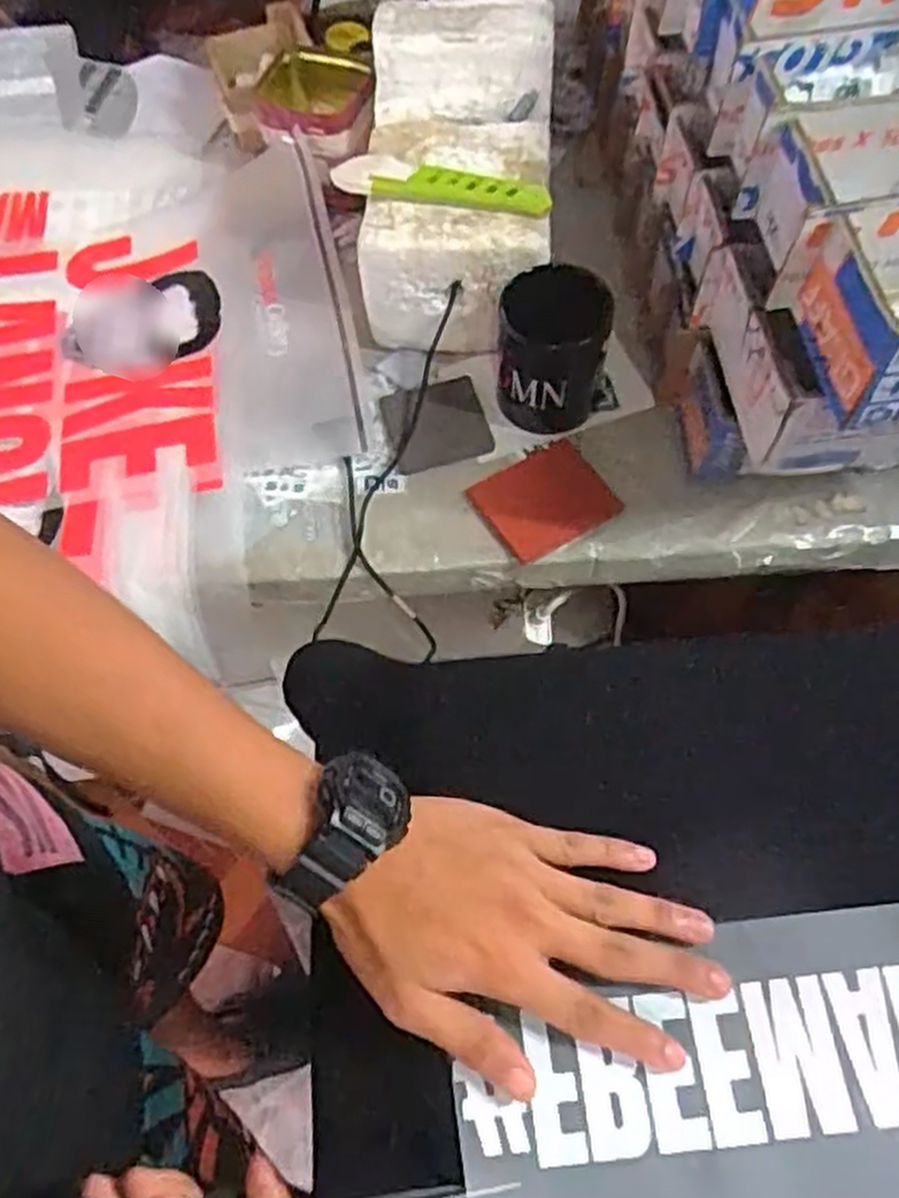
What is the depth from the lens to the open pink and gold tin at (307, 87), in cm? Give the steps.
Opposite edges: (254, 91), (373, 90)
Actual size across the view ≈ 10.5 cm
Size in pixels = √((373 - 254)² + (91 - 90)²) = 119 px
Focal length ≈ 860 px
Depth = focal length × actual size / size in pixels = 860 × 10.5 / 119 = 75.9 cm
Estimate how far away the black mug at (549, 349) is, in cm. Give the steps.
Opposite edges: (554, 262), (554, 435)
Actual size across the view ≈ 12.7 cm
Size in pixels = 435 - 262 = 173 px
Depth = focal length × actual size / size in pixels = 860 × 12.7 / 173 = 63.1 cm
